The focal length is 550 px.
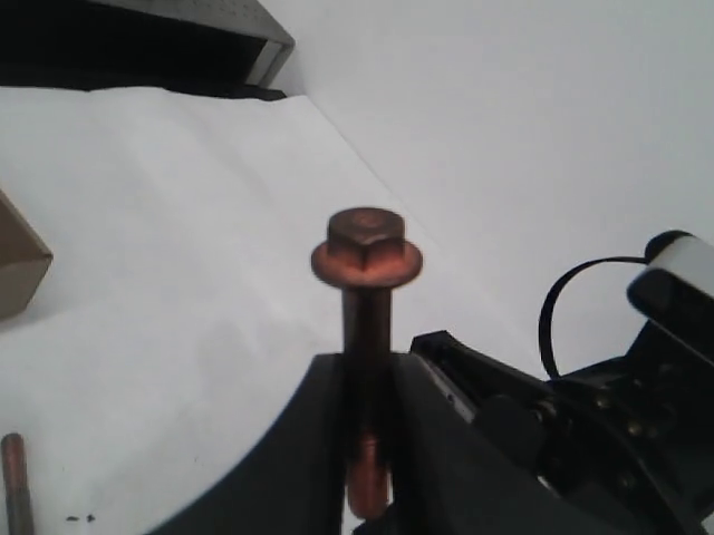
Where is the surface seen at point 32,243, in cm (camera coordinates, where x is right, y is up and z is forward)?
(-17.4, 0.0, 29.8)

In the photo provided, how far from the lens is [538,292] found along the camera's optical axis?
2.368 ft

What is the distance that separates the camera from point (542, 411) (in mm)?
195

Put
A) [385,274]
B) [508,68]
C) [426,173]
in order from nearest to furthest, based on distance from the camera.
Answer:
[385,274] → [508,68] → [426,173]

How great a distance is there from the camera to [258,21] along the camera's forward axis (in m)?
0.766

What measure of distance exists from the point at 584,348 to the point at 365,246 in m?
0.697

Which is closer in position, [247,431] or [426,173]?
[247,431]

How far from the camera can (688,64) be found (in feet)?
1.943

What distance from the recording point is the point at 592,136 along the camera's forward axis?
651 millimetres

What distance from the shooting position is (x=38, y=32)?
1.609 feet

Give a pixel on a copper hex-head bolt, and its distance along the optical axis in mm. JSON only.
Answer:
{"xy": [365, 302], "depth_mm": 97}

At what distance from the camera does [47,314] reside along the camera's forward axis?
0.329 metres

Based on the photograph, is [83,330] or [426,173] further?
[426,173]

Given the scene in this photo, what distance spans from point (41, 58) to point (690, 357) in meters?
0.558

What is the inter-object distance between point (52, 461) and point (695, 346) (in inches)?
11.32

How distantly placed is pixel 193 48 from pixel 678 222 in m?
0.594

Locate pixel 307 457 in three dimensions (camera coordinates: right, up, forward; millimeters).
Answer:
(-7, -30, 77)

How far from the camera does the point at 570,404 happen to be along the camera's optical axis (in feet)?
0.624
